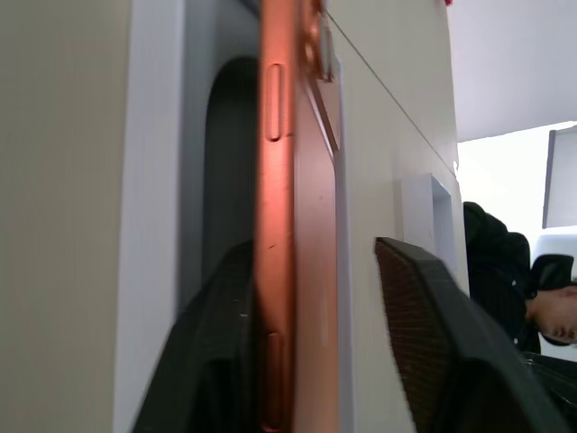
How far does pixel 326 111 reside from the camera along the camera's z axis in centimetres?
11.9

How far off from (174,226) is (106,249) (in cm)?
1.9

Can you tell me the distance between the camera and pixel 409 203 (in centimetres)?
33.2

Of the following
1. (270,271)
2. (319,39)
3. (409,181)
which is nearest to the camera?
(270,271)

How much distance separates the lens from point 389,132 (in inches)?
12.72

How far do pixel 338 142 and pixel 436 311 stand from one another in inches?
3.42

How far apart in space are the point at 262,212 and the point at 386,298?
41 millimetres

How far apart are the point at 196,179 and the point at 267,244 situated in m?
0.030

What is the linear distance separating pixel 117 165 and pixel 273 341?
2.35 inches

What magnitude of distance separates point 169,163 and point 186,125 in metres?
0.010

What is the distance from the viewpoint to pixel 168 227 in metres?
0.084

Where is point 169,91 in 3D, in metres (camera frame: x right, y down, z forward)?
(-0.030, -0.032, 0.090)

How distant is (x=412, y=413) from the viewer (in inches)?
2.79

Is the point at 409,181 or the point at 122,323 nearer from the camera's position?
the point at 122,323

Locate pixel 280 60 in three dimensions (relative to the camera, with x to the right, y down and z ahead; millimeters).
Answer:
(-2, -36, 81)

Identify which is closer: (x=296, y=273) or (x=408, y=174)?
(x=296, y=273)

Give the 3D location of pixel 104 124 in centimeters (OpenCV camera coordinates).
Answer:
(-4.6, -2.4, 8.9)

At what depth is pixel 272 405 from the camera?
2.53 inches

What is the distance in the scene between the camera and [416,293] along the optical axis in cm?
7.1

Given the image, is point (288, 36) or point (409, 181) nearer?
point (288, 36)

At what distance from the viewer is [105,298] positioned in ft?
0.279

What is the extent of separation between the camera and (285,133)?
78 millimetres

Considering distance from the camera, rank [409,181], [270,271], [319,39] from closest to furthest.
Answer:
[270,271]
[319,39]
[409,181]
